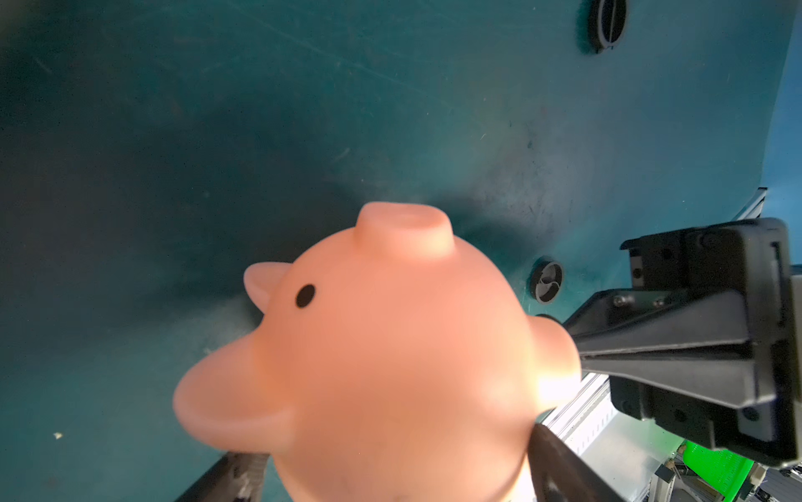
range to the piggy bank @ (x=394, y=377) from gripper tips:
3 cm
